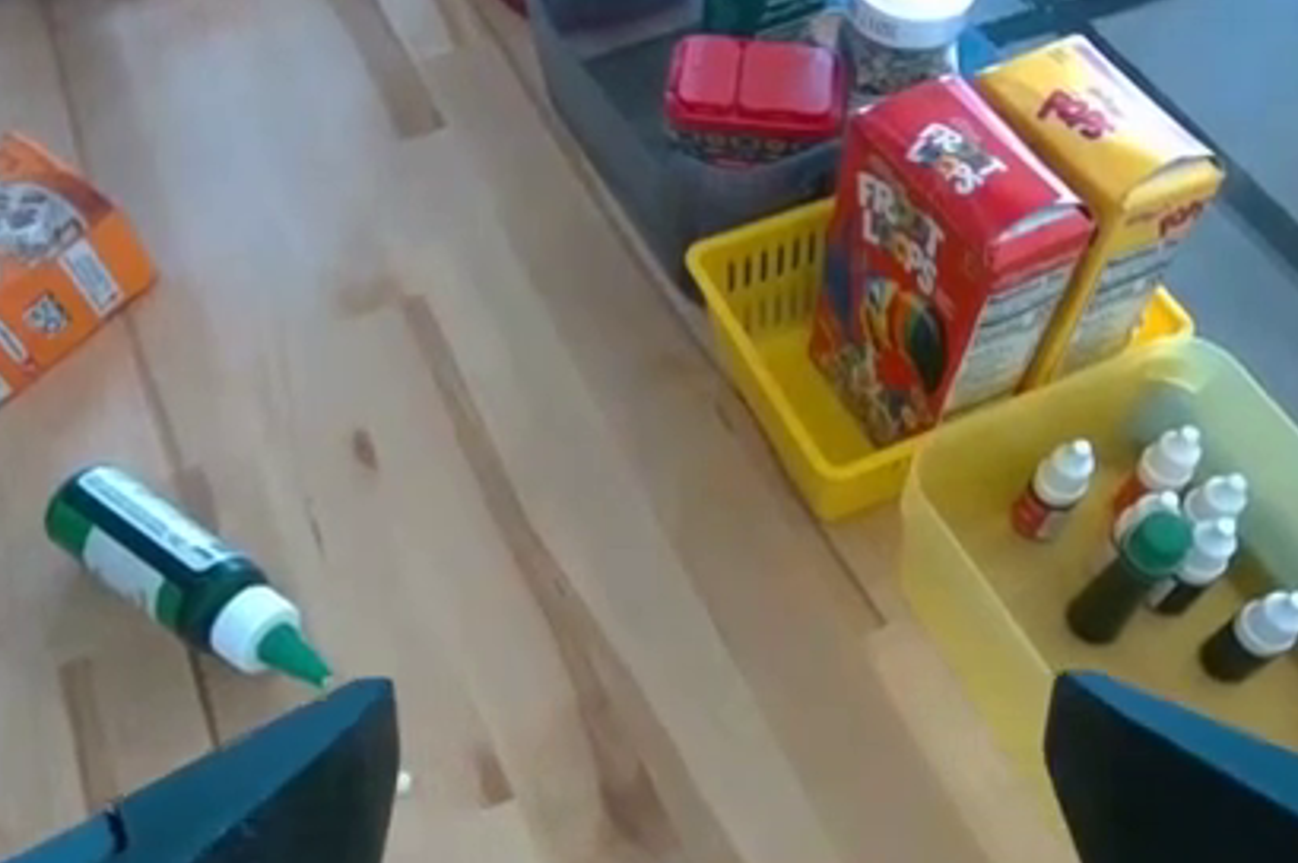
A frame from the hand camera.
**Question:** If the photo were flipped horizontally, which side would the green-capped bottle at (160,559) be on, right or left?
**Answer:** Right

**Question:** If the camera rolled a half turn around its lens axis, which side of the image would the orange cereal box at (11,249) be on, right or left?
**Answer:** Right

